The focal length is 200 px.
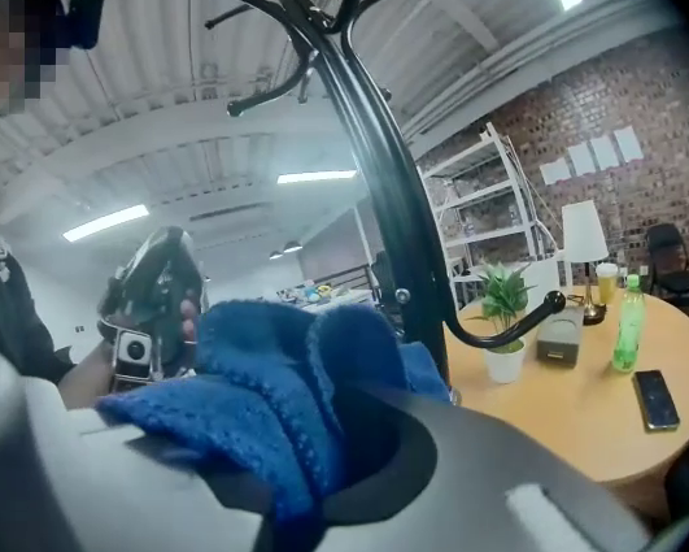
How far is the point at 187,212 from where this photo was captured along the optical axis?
2.787 meters

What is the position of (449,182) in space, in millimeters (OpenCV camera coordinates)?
(1230, -1069, 2037)

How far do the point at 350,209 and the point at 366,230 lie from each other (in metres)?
0.704

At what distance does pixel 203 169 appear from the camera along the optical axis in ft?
7.223

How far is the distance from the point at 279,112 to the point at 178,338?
2252mm

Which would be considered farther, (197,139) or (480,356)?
(197,139)

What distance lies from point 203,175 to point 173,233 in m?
3.331

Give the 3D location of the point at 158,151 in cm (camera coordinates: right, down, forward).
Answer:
(-211.4, -148.2, 145.9)

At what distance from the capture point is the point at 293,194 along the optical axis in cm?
388.1

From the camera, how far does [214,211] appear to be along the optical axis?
119.06 inches

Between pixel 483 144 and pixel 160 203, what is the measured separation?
4583mm

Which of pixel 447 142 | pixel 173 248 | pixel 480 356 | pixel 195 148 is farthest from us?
pixel 447 142

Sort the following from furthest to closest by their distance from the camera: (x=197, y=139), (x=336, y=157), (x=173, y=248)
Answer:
(x=336, y=157) > (x=197, y=139) > (x=173, y=248)

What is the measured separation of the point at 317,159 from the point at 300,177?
976mm

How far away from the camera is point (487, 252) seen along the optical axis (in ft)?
7.748

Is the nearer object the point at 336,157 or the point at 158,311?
the point at 158,311

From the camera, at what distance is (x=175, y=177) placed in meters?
2.051

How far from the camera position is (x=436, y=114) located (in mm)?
2013

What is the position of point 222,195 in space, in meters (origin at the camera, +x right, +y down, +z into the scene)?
(-2.218, -1.505, 3.053)

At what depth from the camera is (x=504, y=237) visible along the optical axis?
83.30 inches

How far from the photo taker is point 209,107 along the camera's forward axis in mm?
1235

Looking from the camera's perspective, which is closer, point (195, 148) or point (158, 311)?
point (158, 311)

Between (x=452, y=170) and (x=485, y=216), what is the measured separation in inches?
28.49
